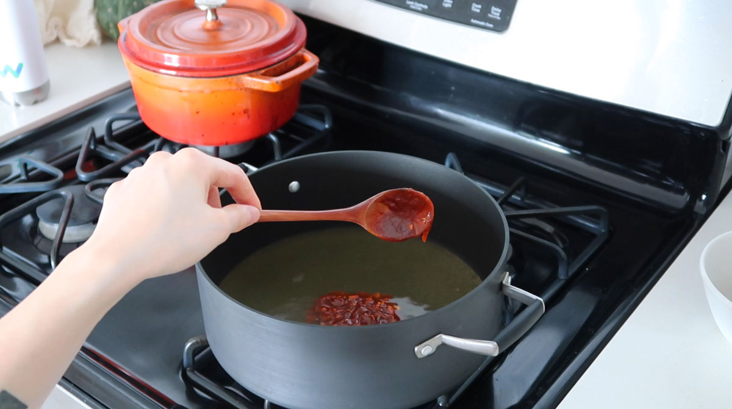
more distant of the pot rim @ [391, 324] / the wooden spoon: wooden spoon
viewer distance to point [341, 178] (mm): 937
depth to the burner cap @ [76, 218] (mm): 956
depth at point [121, 320] (mm): 868
the burner cap @ [76, 218] → the wooden spoon @ [373, 215] length (mm): 288
